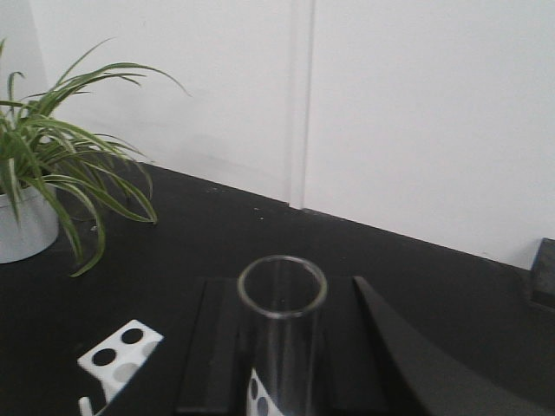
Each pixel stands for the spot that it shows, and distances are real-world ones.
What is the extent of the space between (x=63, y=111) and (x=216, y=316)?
121.8cm

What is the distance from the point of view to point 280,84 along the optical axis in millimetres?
813

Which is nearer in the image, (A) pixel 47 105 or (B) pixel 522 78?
(B) pixel 522 78

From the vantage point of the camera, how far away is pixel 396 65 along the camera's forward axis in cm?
70.1

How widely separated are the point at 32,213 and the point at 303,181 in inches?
19.07

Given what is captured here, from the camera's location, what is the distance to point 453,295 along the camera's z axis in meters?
0.665

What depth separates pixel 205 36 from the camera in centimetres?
84.9

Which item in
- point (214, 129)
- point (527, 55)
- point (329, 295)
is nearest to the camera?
point (329, 295)

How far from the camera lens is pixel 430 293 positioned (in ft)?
2.190

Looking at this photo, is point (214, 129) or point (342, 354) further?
point (214, 129)

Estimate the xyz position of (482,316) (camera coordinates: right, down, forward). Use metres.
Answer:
(0.296, 0.177, 0.624)

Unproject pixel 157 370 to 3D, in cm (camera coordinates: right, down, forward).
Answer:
(-2.2, 3.2, 7.8)

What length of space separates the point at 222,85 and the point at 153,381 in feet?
2.776

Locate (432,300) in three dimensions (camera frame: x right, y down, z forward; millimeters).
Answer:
(234, 161, 654)

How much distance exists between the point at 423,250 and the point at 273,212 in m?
0.297

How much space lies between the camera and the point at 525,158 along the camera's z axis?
663 millimetres

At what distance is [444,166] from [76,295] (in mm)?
618

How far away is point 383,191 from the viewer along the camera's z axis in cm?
79.9

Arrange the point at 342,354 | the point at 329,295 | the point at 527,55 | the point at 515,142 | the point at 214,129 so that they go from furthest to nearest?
the point at 214,129 > the point at 515,142 > the point at 527,55 > the point at 329,295 > the point at 342,354

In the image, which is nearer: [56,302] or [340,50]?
[56,302]

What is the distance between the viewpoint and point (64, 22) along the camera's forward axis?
102.6 cm

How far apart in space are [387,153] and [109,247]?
51.6cm

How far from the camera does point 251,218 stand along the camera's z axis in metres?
0.851
